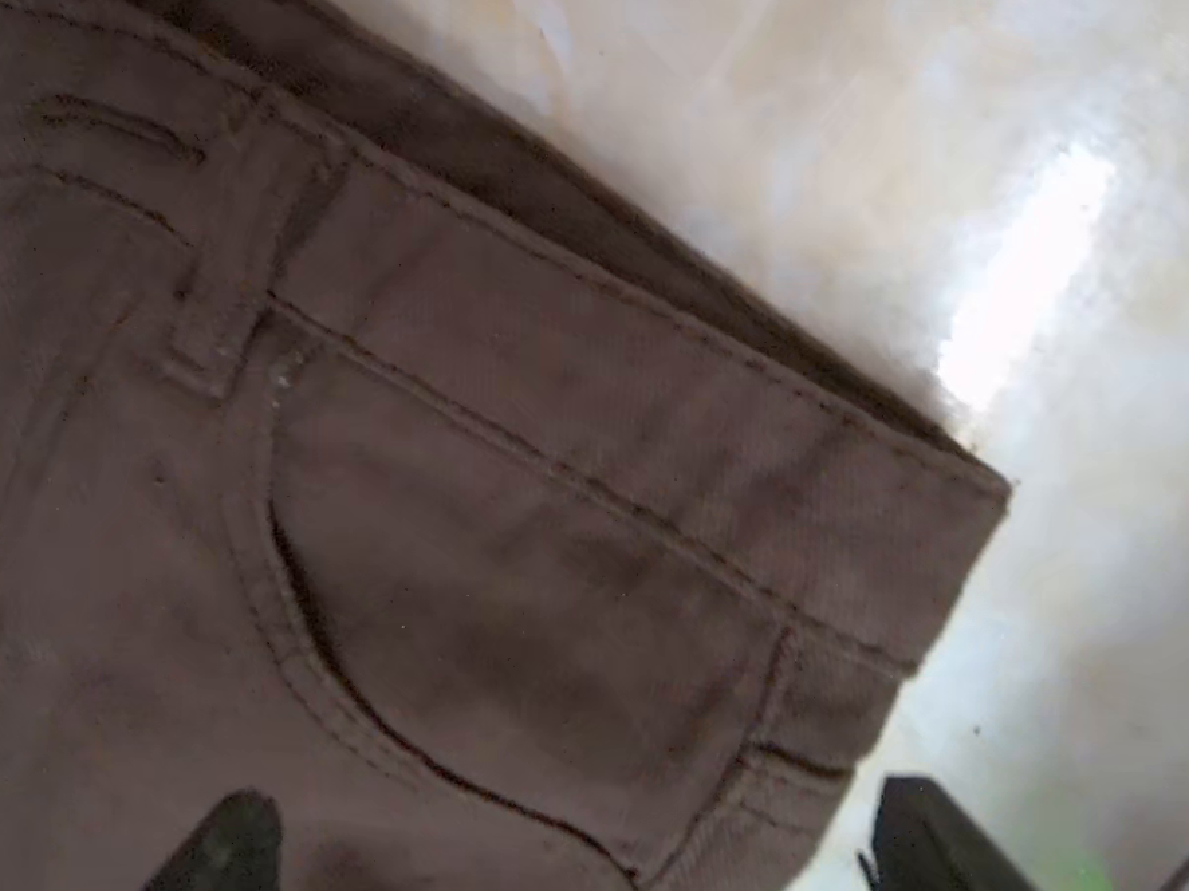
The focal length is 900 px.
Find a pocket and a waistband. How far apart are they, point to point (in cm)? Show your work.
Pocket: at (503, 637), depth ≈ 17.5 cm
Waistband: at (834, 519), depth ≈ 16.2 cm
Offset across the image ≈ 6.5 cm
Depth offset = 17.5 - 16.2 = 1.3 cm
Total distance = √(offset across the image² + depth offset²) = √(6.5² + 1.3²) = 6.6 cm
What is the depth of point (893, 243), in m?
0.16
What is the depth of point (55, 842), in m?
0.20
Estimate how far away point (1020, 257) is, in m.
0.16
